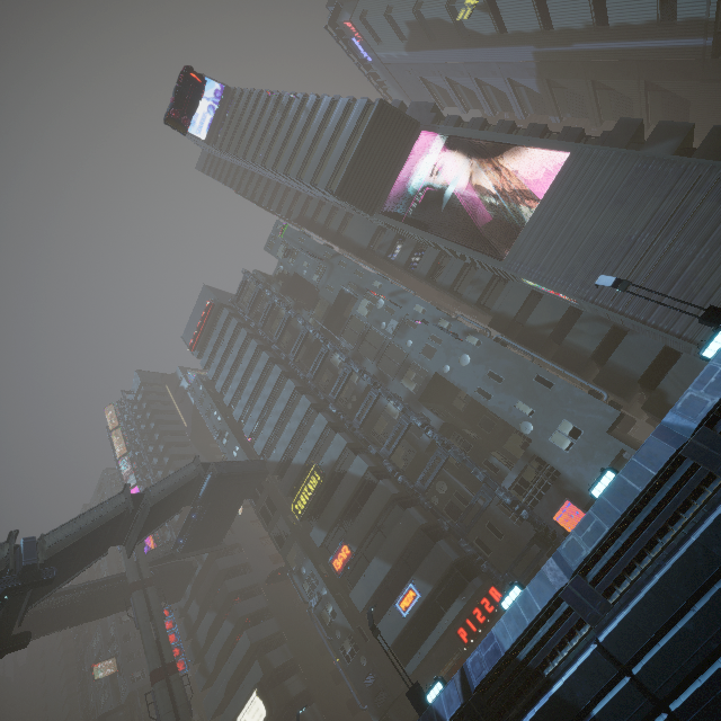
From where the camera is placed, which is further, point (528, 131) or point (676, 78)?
point (676, 78)

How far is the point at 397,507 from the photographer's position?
27.3 meters

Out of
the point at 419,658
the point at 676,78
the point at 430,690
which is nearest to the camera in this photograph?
the point at 430,690

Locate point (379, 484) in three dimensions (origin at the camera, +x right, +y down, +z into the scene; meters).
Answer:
(1.46, 9.77, 28.30)

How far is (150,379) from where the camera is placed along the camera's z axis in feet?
235

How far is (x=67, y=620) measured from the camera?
36.6 m

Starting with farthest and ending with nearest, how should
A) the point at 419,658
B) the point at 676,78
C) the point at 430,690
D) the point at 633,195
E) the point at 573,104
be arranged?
the point at 573,104, the point at 676,78, the point at 419,658, the point at 633,195, the point at 430,690

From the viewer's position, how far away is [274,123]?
45.2 meters

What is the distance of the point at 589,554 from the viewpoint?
11.8 metres

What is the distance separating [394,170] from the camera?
113ft

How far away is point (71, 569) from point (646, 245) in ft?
138

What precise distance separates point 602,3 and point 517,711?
55584 millimetres

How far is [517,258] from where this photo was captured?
25.7m

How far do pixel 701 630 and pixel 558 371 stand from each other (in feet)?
100

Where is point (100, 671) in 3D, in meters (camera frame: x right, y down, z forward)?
(-42.48, 50.95, 58.97)

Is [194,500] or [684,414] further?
[194,500]

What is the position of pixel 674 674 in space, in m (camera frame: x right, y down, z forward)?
(8.51, 8.51, 9.77)

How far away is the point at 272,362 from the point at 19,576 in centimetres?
2536

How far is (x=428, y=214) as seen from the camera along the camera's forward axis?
51375mm

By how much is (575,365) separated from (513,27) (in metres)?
44.2

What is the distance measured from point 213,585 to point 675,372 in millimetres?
50753

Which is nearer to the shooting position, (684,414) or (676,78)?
(684,414)

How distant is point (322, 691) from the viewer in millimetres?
37188
